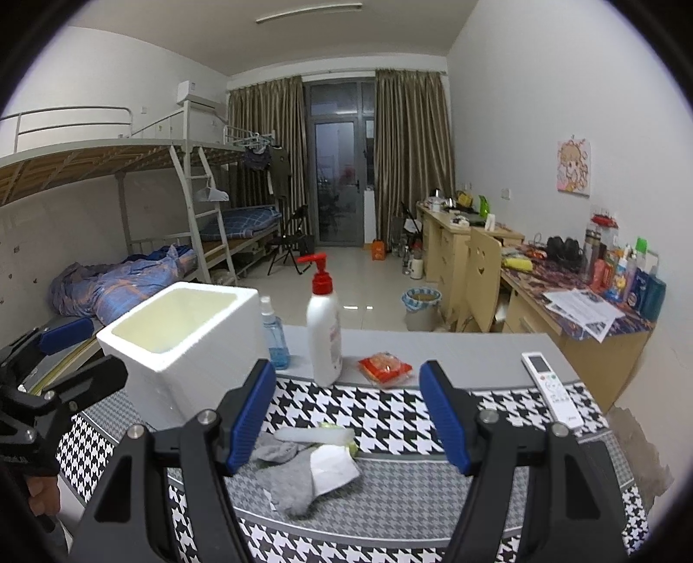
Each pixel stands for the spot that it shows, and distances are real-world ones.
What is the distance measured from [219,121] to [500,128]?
12.260ft

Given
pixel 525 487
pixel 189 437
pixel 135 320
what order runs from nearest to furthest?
pixel 189 437, pixel 525 487, pixel 135 320

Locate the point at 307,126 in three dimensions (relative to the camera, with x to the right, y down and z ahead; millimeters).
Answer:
(-581, -2452, 3282)

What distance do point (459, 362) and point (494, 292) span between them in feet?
2.122

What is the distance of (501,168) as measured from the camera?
5.831ft

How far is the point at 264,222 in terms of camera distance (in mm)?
3210

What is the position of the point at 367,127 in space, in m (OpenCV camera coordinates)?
(0.291, -2.406, 3.257)

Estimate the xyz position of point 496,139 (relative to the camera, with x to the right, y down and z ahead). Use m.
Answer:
(1.304, -1.360, 1.753)

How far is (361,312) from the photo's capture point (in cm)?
214.3

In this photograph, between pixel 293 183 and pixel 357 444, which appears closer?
pixel 357 444

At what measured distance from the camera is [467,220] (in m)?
1.782

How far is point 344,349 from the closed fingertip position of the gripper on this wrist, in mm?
354

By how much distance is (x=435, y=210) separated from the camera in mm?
2460

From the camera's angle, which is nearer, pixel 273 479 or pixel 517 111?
pixel 273 479

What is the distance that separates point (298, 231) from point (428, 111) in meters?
2.468

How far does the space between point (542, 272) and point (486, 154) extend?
1.848 meters

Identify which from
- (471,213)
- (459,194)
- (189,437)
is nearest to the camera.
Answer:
(189,437)

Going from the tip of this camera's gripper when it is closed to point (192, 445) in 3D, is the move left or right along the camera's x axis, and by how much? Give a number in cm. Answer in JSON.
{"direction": "left", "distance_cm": 4.7}

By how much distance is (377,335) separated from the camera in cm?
51.3

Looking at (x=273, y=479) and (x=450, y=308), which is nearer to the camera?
(x=273, y=479)

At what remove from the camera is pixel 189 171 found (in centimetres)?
158.5

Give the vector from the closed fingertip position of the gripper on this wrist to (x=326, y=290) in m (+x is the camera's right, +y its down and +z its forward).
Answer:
(-0.028, -0.042, 0.216)

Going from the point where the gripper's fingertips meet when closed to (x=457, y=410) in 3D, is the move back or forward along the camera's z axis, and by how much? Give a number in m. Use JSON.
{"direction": "back", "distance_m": 0.049}

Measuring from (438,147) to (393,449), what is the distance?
3.757 m

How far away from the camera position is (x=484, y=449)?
0.208 ft

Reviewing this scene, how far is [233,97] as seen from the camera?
3.030m

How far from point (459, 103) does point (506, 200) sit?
180.3 cm
